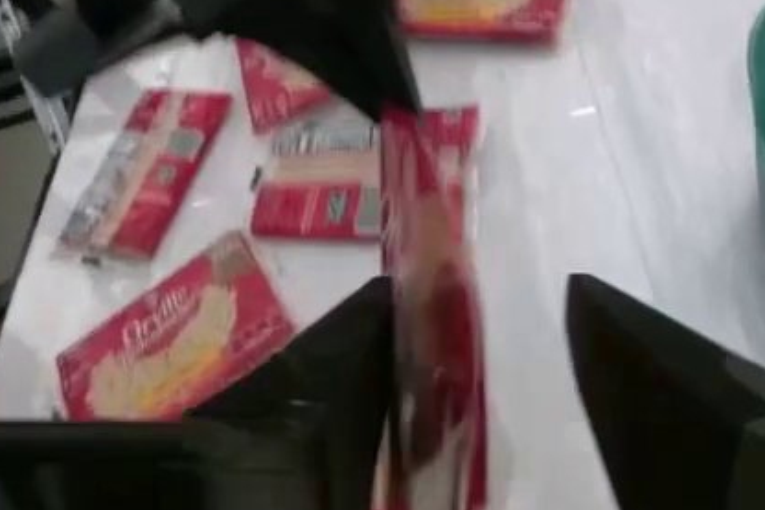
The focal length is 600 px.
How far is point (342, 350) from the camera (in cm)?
7.3
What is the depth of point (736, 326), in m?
0.309
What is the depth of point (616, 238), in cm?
35.5
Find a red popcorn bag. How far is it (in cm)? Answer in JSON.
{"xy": [133, 196], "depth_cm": 48.9}
